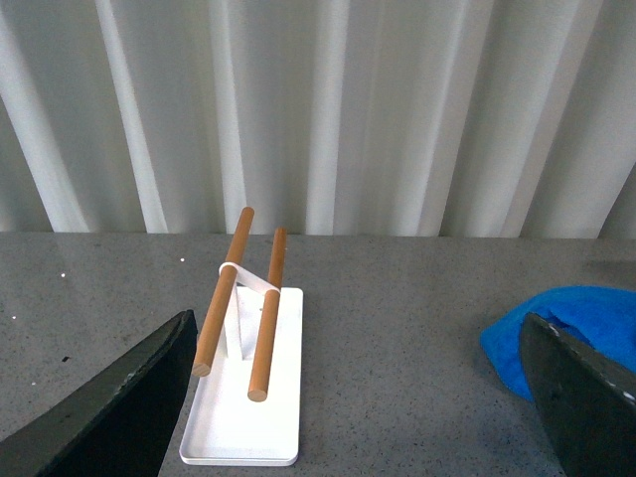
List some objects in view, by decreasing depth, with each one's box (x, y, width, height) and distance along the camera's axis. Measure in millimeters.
1. white stand with wooden rods: [180, 208, 123, 258], 398 mm
2. blue cloth: [480, 286, 156, 114], 358 mm

